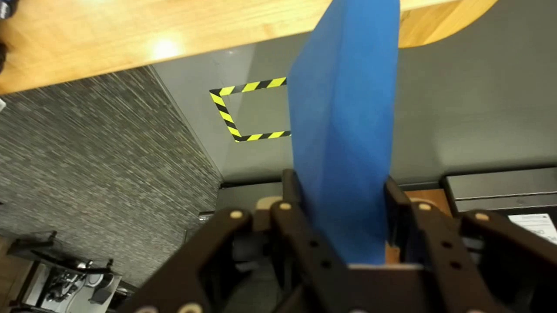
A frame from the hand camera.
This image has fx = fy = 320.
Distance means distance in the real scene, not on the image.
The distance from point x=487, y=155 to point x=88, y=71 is 2.46 metres.
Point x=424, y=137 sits 2.02 metres from the camera.
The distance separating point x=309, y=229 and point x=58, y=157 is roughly 2.59 metres.
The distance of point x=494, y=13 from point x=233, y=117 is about 1.34 metres.
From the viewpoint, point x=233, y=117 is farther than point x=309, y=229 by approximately 1.79 metres.
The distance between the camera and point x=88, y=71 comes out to 0.37 metres.
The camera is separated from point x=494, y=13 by 1.32 metres.
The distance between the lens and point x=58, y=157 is 2.20 metres.
